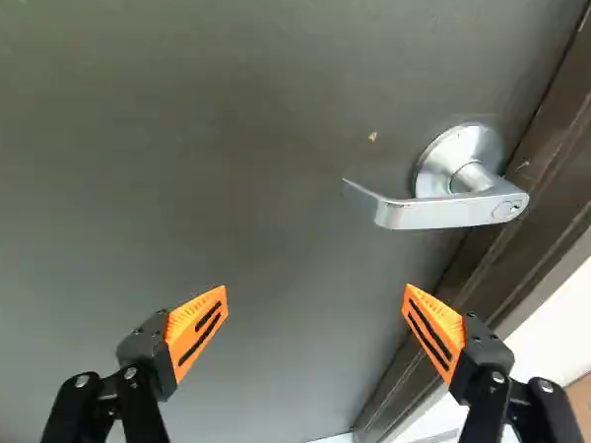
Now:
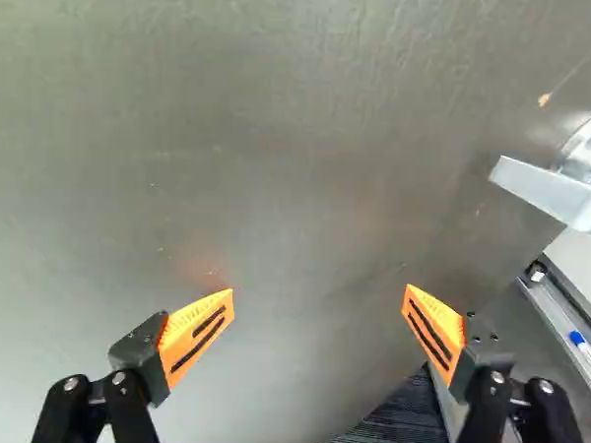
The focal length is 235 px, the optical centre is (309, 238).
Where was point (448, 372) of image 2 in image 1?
on the gripper
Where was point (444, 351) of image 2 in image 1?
on the gripper
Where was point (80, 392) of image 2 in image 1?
on the gripper
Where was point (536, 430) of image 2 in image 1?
on the gripper
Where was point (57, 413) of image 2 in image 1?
on the gripper
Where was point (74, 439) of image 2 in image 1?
on the gripper
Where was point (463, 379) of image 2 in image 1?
on the gripper
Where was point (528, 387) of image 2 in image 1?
on the gripper
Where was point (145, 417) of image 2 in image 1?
on the gripper
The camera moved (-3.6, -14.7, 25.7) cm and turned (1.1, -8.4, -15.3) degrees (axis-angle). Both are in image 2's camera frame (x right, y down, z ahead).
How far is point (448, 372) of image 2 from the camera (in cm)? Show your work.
Same point in image 1: it moves with the camera, so can't triangulate
Estimated depth ≈ 12.5 cm
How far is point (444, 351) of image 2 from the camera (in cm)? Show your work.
Same point in image 1: it moves with the camera, so can't triangulate
Estimated depth ≈ 12.9 cm
